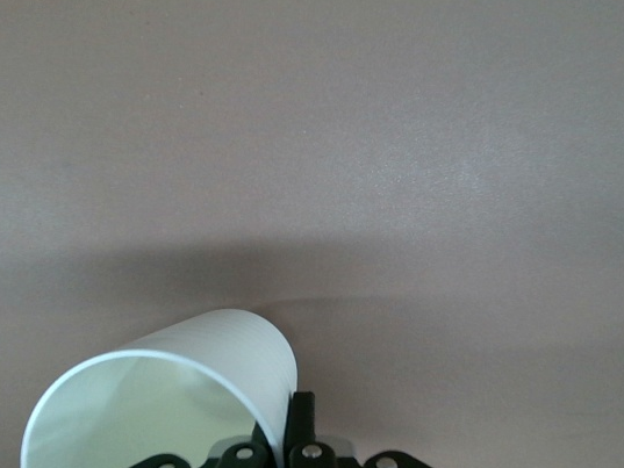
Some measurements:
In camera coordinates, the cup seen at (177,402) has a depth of 19.5 centimetres.
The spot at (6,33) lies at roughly 22.1 centimetres from the camera.
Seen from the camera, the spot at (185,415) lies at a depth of 19.4 centimetres.
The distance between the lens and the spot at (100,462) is 15.0 centimetres.
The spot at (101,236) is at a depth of 22.1 centimetres.
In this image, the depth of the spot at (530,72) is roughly 20.9 centimetres.
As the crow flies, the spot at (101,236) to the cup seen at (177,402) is 8.9 centimetres.
